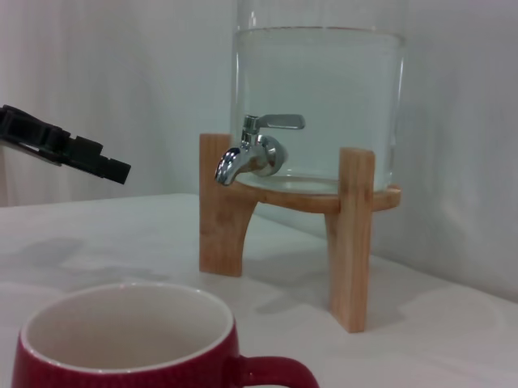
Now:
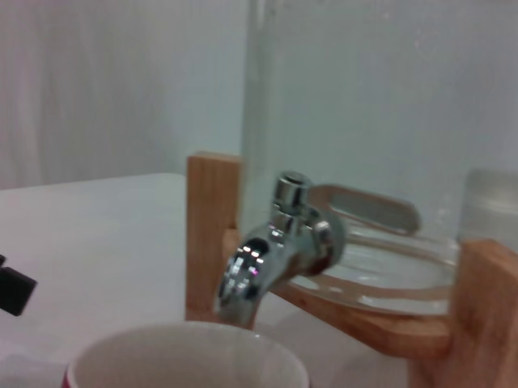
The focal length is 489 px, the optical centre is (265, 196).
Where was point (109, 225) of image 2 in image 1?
[142, 220]
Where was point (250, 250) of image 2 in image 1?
[229, 153]
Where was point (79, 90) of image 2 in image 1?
[117, 132]
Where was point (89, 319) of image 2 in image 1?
[134, 260]
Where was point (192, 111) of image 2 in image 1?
hidden
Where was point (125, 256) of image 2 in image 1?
[155, 234]
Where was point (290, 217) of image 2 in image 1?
[252, 135]
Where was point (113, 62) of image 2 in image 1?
[144, 108]
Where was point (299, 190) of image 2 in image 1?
[255, 123]
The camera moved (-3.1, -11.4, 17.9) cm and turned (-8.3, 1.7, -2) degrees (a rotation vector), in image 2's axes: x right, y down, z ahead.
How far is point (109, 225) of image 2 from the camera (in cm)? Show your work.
In image 1: (142, 220)
Lens distortion: small
With the camera's turn undone = (142, 220) rotated by (8.3, -1.7, 2) degrees = (126, 144)
Shift in y = 144 - 225 = -81 px
Pixels from centre = 144 - 196 = -52 px
Depth = (focal length * move down - pixels from centre * move ahead) / shift = (489 * (-11.4) - (-52) * 17.9) / (-81) = (-5574.6 - (-930.8)) / (-81) = -4643.8 / (-81) = 57.3 cm
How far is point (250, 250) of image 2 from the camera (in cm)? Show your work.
In image 1: (229, 153)
Lens distortion: small
With the camera's turn undone = (229, 153) rotated by (8.3, -1.7, 2) degrees = (216, 78)
Shift in y = 78 - 250 = -172 px
Pixels from centre = 78 - 196 = -118 px
Depth = (focal length * move down - pixels from centre * move ahead) / shift = (489 * (-11.4) - (-118) * 17.9) / (-172) = (-5574.6 - (-2112.2)) / (-172) = -3462.4 / (-172) = 20.1 cm
